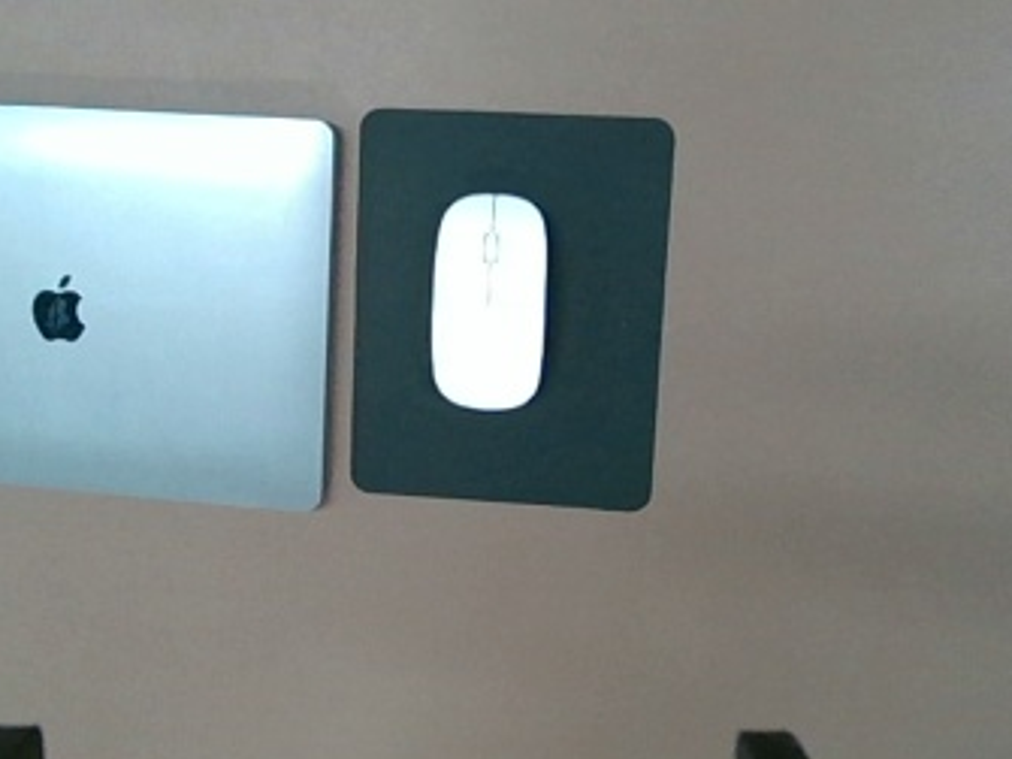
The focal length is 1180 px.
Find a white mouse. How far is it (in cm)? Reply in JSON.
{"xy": [490, 258], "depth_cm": 61.4}
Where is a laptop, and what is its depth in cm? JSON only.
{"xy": [61, 297], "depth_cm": 64.1}
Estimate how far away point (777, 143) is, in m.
0.597
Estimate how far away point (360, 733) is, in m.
0.668
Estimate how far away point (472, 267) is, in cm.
61.6
